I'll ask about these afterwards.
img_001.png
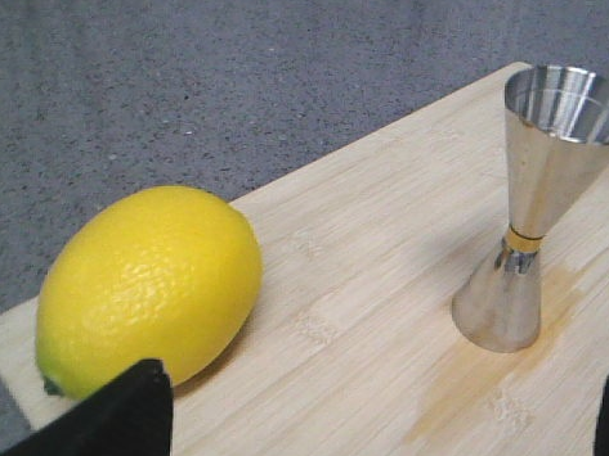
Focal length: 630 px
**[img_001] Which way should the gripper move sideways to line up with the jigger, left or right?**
right

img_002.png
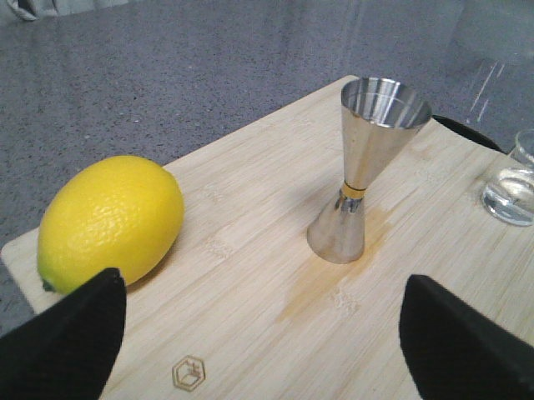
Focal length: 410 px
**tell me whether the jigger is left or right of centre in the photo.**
right

